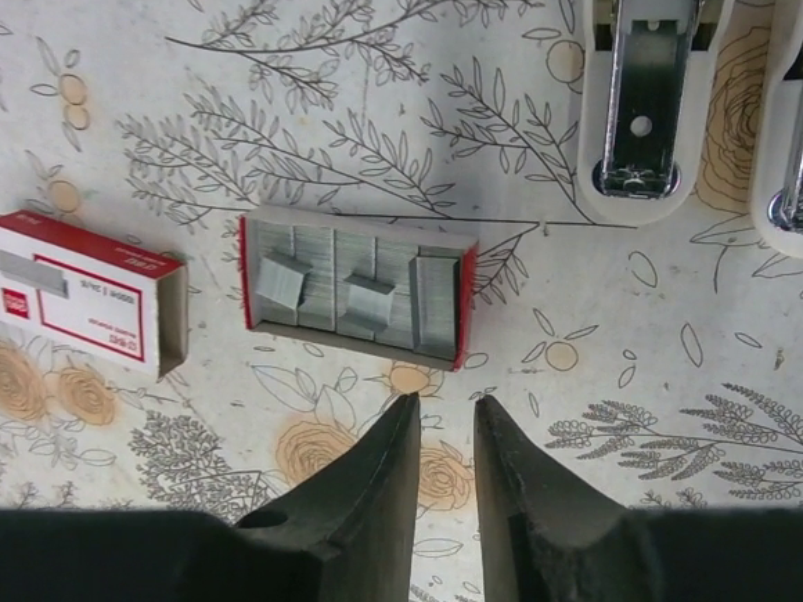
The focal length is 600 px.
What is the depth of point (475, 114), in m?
0.151
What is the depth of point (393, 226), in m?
0.168
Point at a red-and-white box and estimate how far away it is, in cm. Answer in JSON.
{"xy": [86, 289], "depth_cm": 19.3}
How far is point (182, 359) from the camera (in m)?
0.213
